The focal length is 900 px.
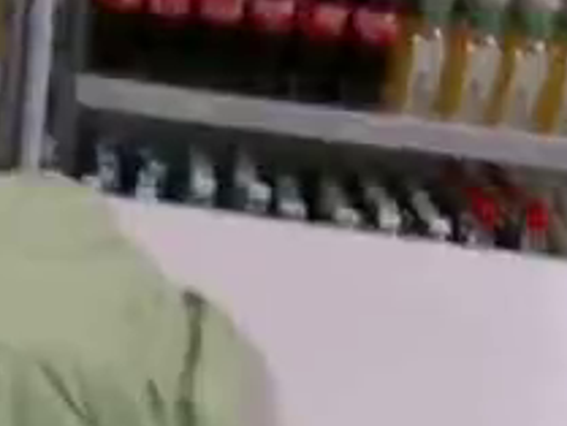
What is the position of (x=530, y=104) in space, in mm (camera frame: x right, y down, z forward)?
(339, -146, 1351)

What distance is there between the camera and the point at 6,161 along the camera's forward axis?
1.188 metres

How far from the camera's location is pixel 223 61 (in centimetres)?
130.4

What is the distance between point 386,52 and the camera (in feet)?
4.360

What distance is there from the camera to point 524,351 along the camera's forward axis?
1.544 ft

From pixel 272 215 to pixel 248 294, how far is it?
2.905 feet

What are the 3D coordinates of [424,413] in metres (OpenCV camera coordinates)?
(0.059, 0.086, 0.386)

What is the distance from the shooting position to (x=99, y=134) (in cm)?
145.7

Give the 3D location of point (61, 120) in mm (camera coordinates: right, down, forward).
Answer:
(-311, -127, 1244)

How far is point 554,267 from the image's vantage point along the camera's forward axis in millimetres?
610

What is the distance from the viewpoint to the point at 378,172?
5.128 ft

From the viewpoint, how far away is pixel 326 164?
5.088 ft

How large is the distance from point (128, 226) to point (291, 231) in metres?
0.108

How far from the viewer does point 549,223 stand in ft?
4.687

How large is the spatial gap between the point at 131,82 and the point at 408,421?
0.942 m
